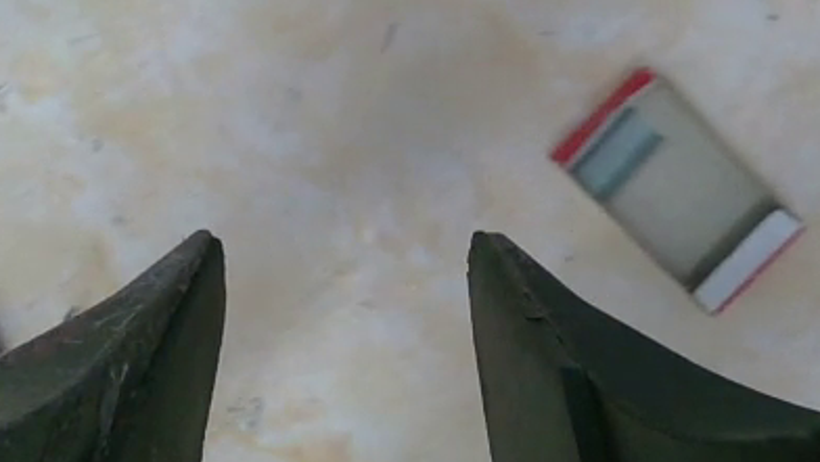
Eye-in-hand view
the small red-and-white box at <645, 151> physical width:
0.038 metres
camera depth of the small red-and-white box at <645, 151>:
0.237 metres
